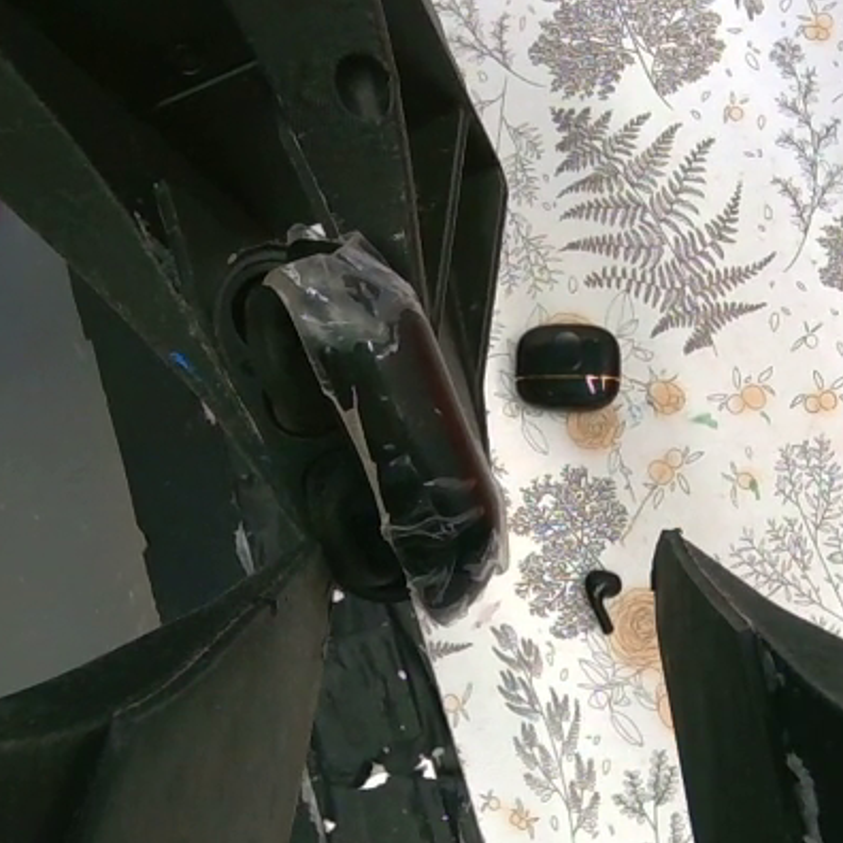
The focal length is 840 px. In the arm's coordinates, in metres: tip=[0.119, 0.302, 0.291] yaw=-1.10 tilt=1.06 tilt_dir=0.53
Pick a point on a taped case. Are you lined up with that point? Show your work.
Taped case: pixel (405, 452)
Spot straight below the gripper: (493, 555)
Offset right in the image ≈ -0.009 m
Offset up in the image ≈ 0.013 m
Image right, in the arm's axes = (cos(yaw), sin(yaw)) = (cos(-1.10), sin(-1.10)) = (0.454, -0.891)
Image up, in the arm's axes = (-sin(yaw), cos(yaw)) = (0.891, 0.454)
Move = offset right × image right + offset up × image up = -0.009 × (0.454, -0.891) + 0.013 × (0.891, 0.454) = (0.007, 0.014) m
New position = tip + move = (0.119, 0.302) + (0.007, 0.014) = (0.126, 0.316) m
Length of the move = √(0.007² + 0.014²) = 0.016 m
Lined up (within 0.02 m)? 0.016 < 0.02, so yes
